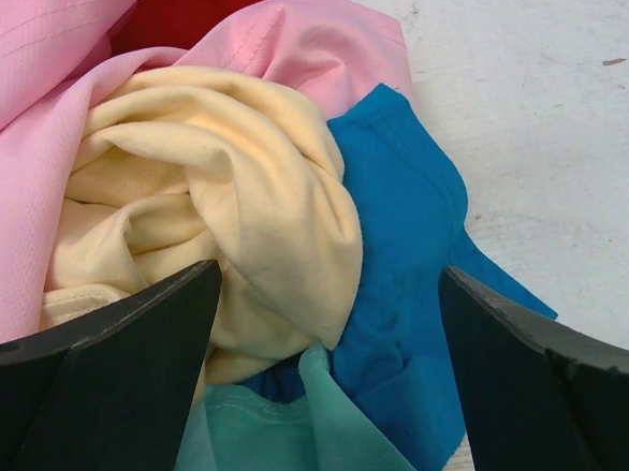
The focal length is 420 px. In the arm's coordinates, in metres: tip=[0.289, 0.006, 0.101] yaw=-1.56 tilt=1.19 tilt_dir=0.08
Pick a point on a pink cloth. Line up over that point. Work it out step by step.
Pink cloth: pixel (320, 44)
Spot straight below the gripper: (327, 274)
Gap right in the picture: about -0.004 m
Gap up in the picture: about 0.097 m
Picture right, in the arm's axes = (cos(yaw), sin(yaw)) = (cos(-1.56), sin(-1.56)) = (0.011, -1.000)
Picture up, in the arm's axes = (-sin(yaw), cos(yaw)) = (1.000, 0.011)
Move = gap right * picture right + gap up * picture up = -0.004 * (0.011, -1.000) + 0.097 * (1.000, 0.011) = (0.097, 0.005) m
Goal = tip + move = (0.289, 0.006) + (0.097, 0.005) = (0.386, 0.011) m
Length of the move = sqrt(0.097^2 + 0.005^2) = 0.097 m
Already lined up (within 0.02 m)? 0.097 >= 0.02, so no
